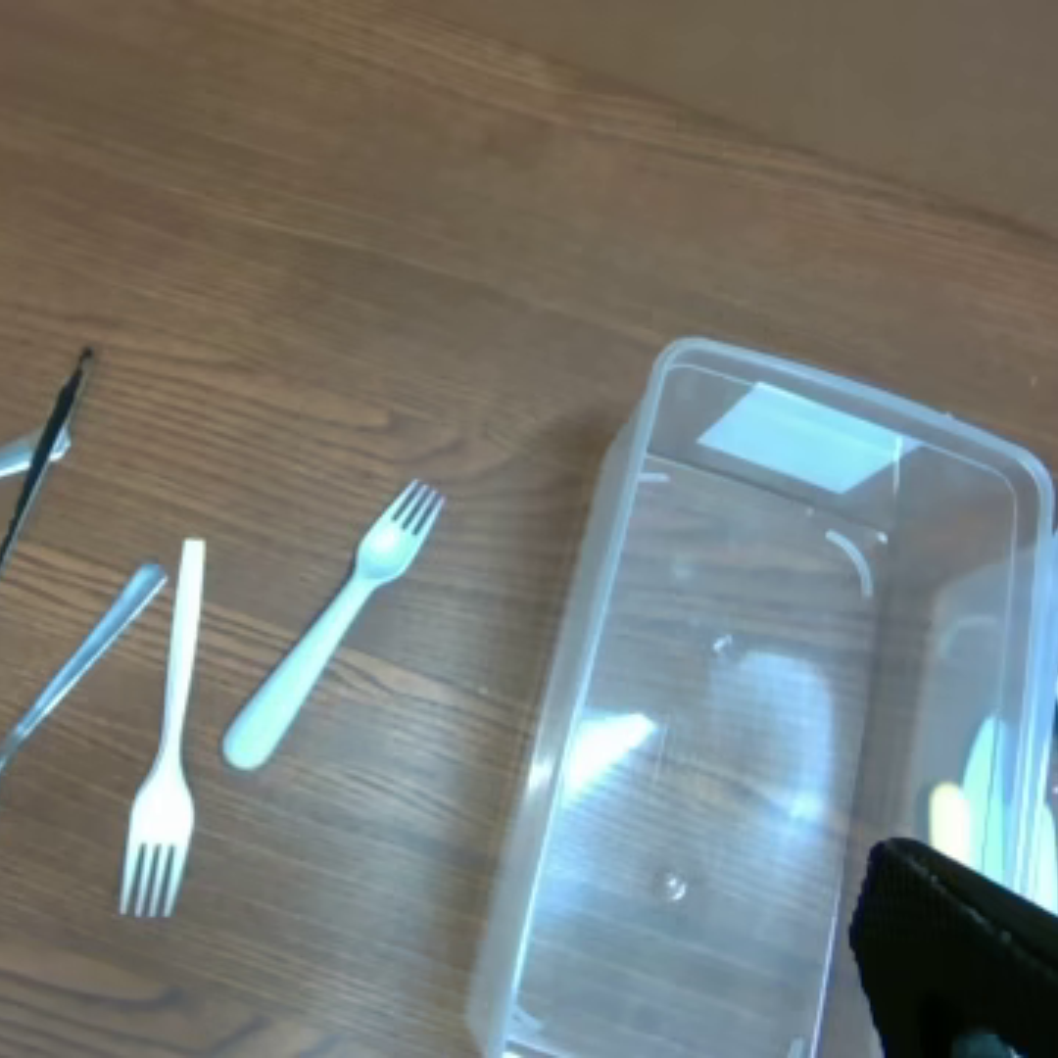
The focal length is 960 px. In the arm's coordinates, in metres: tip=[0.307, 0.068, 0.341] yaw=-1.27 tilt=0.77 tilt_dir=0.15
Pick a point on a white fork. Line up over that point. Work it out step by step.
White fork: at (163, 821)
Going straight down, the gripper lands at: (280, 834)
Error right in the image: about -0.052 m
Error up in the image: about 0.006 m
Image right, in the arm's axes = (cos(yaw), sin(yaw)) = (cos(-1.27), sin(-1.27)) = (0.296, -0.955)
Image up, in the arm's axes = (-sin(yaw), cos(yaw)) = (0.955, 0.296)
Move = error right * image right + error up * image up = -0.052 * (0.296, -0.955) + 0.006 * (0.955, 0.296) = (-0.010, 0.051) m
Target = tip + move = (0.307, 0.068) + (-0.010, 0.051) = (0.297, 0.119) m
Distance to move = sqrt((-0.010)^2 + 0.051^2) = 0.052 m
Already lined up (within 0.02 m)? 0.052 >= 0.02, so no
